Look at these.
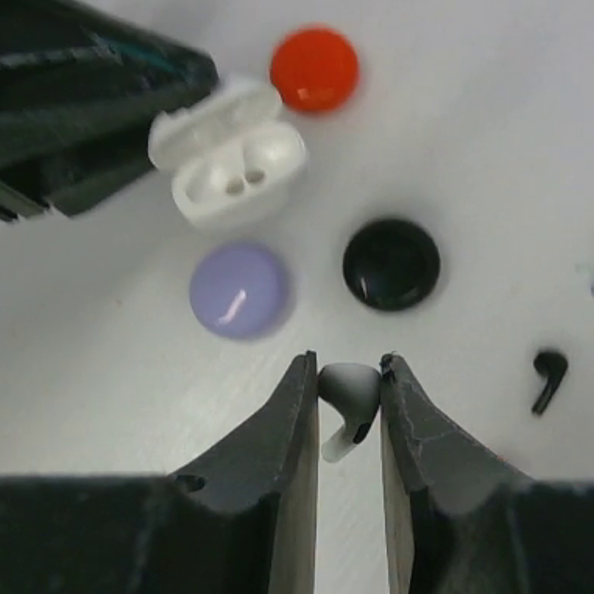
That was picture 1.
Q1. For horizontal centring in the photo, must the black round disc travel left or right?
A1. left

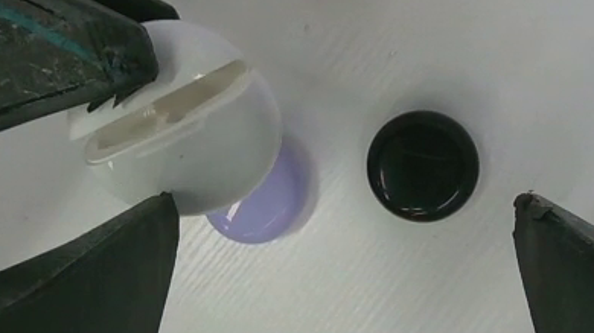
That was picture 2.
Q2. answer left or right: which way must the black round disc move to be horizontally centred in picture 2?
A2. left

